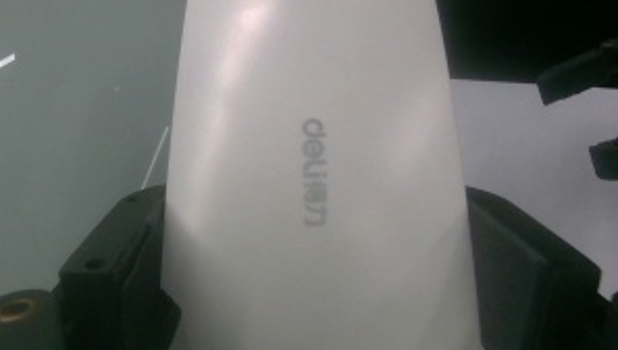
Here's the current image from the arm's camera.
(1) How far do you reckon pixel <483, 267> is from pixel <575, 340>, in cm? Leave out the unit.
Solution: 1.8
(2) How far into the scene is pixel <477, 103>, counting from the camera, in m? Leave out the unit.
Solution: 0.487
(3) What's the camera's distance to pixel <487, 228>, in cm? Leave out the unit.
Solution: 8.4
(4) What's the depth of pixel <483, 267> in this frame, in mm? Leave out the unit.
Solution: 85
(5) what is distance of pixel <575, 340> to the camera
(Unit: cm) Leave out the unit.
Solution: 7.3
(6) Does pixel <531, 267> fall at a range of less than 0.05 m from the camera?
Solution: Nope.
